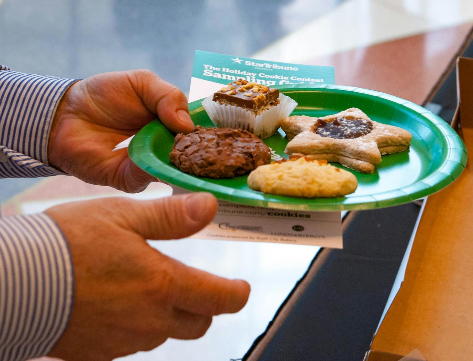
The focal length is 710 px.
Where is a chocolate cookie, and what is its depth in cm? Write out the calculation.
Position in the image: (218, 152)
Endpoints: (170, 152), (269, 152)
Apparent size = 269 - 170 = 99 px
True size: about 6.4 cm
Depth = focal length * true size / apparent size = 710 * 6.4 / 99 = 45.9 cm
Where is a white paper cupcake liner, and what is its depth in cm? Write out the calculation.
Position in the image: (249, 118)
Endpoints: (208, 115), (288, 115)
Apparent size = 288 - 208 = 80 px
True size: about 5.8 cm
Depth = focal length * true size / apparent size = 710 * 5.8 / 80 = 51.5 cm
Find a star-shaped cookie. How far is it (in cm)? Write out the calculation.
Position in the image: (344, 139)
Endpoints: (285, 133), (409, 143)
Apparent size = sqrt((409 - 285)^2 + (143 - 133)^2) = 124 px
True size: about 8.4 cm
Depth = focal length * true size / apparent size = 710 * 8.4 / 124 = 48.1 cm
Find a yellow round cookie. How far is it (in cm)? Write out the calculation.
Position in the image: (302, 179)
Endpoints: (248, 177), (357, 181)
Apparent size = sqrt((357 - 248)^2 + (181 - 177)^2) = 109 px
True size: about 6.4 cm
Depth = focal length * true size / apparent size = 710 * 6.4 / 109 = 41.7 cm
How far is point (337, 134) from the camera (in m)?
0.487
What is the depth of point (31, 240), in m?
0.347
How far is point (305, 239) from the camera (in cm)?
38.9
